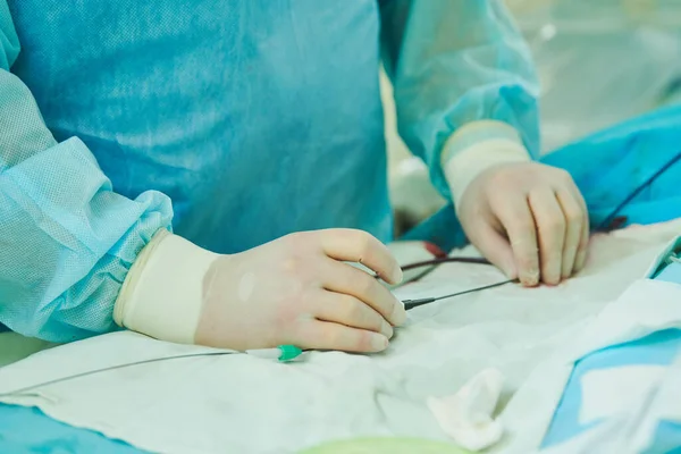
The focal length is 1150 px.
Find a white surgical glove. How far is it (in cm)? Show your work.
Location: (265, 293)
Edges: (119, 295), (401, 302)
Span in the image = √((401 − 119)² + (302 − 295)²) = 282 px
Physical span ≈ 21.0 cm
Depth = focal length × physical span ÷ span in the image = 1150 × 21.0 ÷ 282 = 85.6 cm
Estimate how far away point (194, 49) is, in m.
0.961
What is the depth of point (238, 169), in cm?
103.5
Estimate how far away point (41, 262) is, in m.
0.853
